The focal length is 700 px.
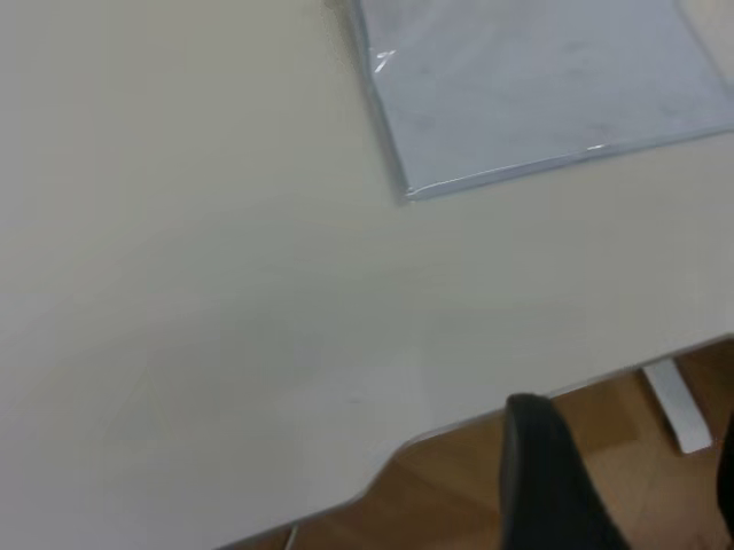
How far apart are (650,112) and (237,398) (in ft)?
1.411

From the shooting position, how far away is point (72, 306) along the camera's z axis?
501 millimetres

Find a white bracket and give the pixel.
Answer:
(676, 406)

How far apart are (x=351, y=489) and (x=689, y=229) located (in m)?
0.343

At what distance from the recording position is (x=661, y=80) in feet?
2.100

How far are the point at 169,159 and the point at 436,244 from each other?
0.732 feet

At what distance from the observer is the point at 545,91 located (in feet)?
2.041

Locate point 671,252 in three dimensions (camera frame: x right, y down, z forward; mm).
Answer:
(235, -24, 562)

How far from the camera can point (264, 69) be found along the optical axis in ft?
2.009

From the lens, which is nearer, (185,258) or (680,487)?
(185,258)

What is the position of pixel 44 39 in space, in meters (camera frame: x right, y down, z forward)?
(-0.283, -0.210, 0.608)

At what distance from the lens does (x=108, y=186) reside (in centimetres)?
54.7

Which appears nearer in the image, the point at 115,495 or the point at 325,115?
the point at 115,495

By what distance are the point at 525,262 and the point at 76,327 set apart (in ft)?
1.092

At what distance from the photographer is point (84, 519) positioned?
43.8cm

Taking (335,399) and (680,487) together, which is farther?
(680,487)

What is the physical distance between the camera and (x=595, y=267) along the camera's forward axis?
0.549 meters

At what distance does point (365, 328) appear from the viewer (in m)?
0.510
